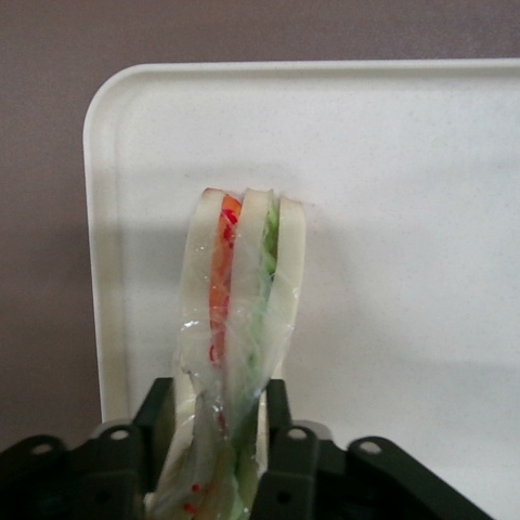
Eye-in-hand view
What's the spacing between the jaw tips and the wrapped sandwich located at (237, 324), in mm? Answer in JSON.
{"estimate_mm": 35}
